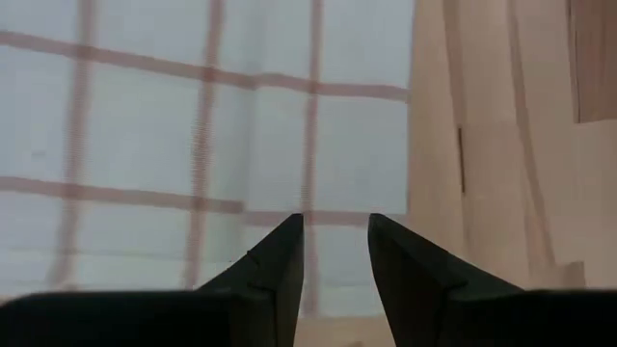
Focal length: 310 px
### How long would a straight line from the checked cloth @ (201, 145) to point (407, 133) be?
Close to 11.8 cm.

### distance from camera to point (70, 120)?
15.0 cm or so.

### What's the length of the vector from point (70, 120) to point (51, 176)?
approx 2.9 cm

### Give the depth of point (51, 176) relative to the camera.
14.8 cm from the camera.

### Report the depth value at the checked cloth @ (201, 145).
Its depth is about 16.3 cm.

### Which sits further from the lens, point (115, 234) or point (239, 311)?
I'd go with point (115, 234).

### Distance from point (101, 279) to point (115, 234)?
Close to 2.3 cm.

